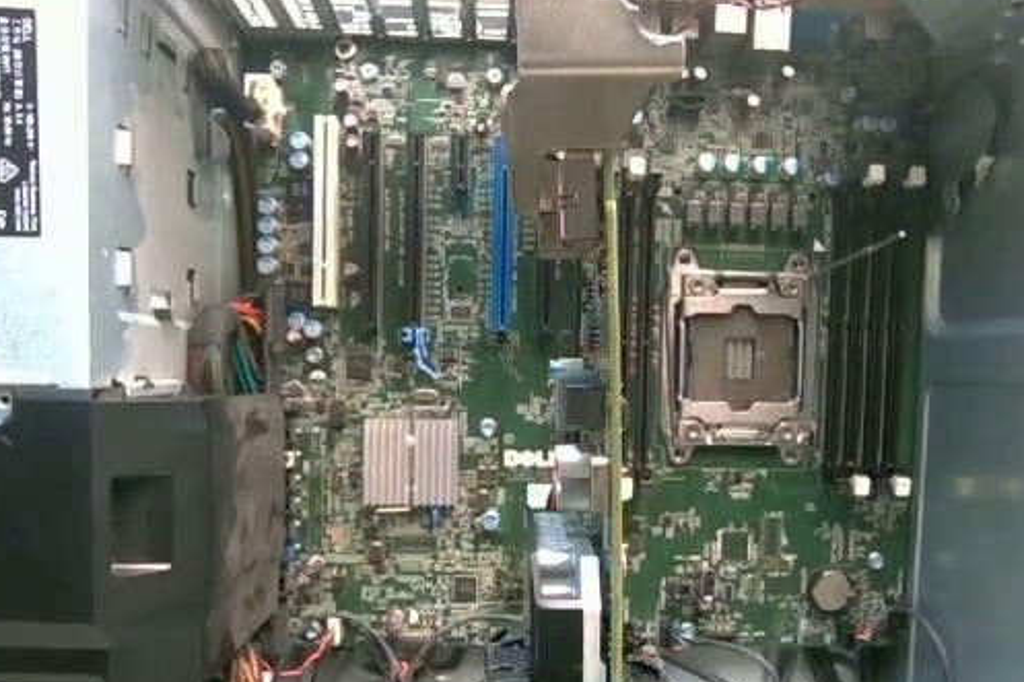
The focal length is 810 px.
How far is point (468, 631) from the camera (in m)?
0.392
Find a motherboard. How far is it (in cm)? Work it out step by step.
Position in the image: (439, 341)
Opposite edges: (270, 329), (915, 329)
Size in pixels = 915 - 270 = 645 px
True size ≈ 30.7 cm
Depth = focal length × true size / size in pixels = 810 × 30.7 / 645 = 38.6 cm
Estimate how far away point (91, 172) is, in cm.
23.6
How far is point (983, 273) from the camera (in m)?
0.353
